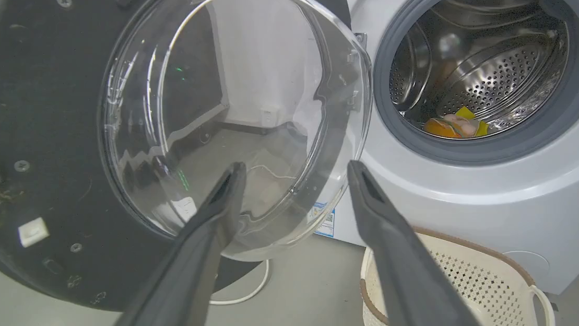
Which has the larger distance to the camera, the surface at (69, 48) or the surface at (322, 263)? the surface at (322, 263)
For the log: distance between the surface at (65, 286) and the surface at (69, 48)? around 17.7 centimetres
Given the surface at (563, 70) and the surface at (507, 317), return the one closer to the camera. the surface at (563, 70)
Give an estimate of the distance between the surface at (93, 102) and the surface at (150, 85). around 3.9 centimetres
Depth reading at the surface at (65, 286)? around 20.1 centimetres
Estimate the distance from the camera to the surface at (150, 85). around 18.4 centimetres
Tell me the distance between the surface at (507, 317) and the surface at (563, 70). around 46.9 centimetres
